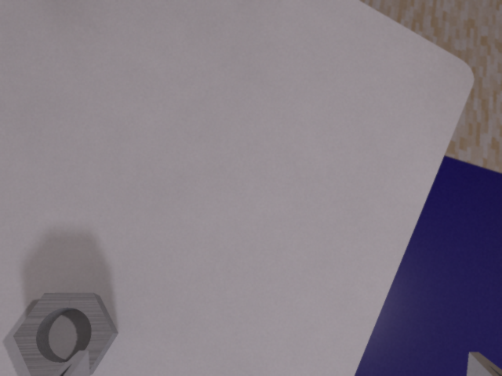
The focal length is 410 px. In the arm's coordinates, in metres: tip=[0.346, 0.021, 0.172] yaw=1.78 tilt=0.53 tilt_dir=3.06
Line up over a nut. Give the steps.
Nut: pixel (42, 323)
Spot straight below the gripper: (229, 352)
Gap right in the picture ~ -0.092 m
Gap up in the picture ~ 0.013 m
Picture right, in the arm's axes = (cos(yaw), sin(yaw)) = (cos(1.78), sin(1.78)) = (-0.208, 0.978)
Picture up, in the arm's axes = (-sin(yaw), cos(yaw)) = (-0.978, -0.208)
Move = gap right * picture right + gap up * picture up = -0.092 * (-0.208, 0.978) + 0.013 * (-0.978, -0.208) = (0.006, -0.093) m
Goal = tip + move = (0.346, 0.021) + (0.006, -0.093) = (0.352, -0.072) m
Distance to move = sqrt(0.006**2 + (-0.093)**2) = 0.093 m
Lined up before the move (within 0.02 m)? 0.093 >= 0.02, so no
